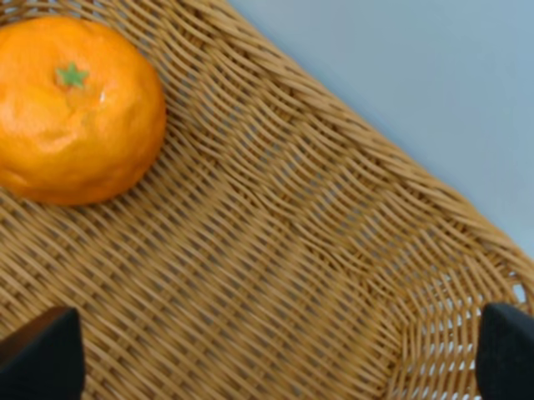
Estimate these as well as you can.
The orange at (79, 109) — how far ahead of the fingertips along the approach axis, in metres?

0.083 m.

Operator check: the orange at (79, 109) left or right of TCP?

Left.

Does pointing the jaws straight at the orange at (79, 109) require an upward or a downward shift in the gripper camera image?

Up.

